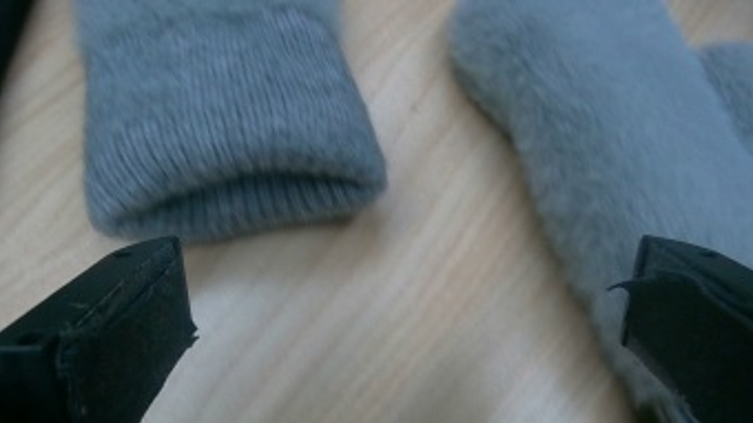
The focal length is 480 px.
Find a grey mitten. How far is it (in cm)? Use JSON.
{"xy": [231, 149], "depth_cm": 13.0}
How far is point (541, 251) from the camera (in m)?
0.155
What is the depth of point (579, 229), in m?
0.147
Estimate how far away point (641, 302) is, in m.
0.087
